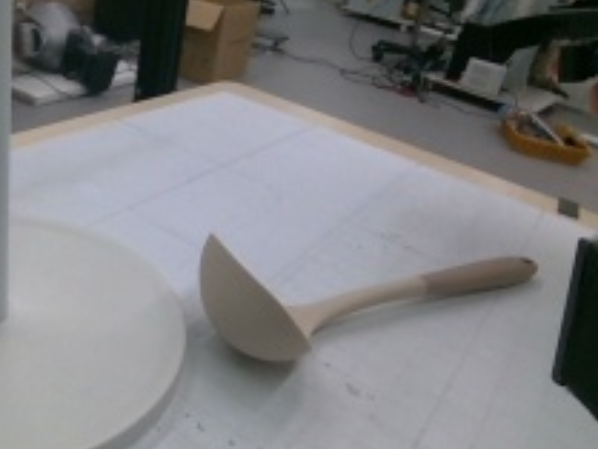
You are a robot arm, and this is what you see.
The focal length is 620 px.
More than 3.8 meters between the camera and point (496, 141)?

nope

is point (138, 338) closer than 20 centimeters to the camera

nope

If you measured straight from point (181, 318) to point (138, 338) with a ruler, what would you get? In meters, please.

About 0.031 meters apart.

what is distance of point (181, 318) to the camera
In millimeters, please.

The camera is 343 millimeters from point (181, 318).

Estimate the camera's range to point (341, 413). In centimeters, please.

The depth is 32.8 centimeters.

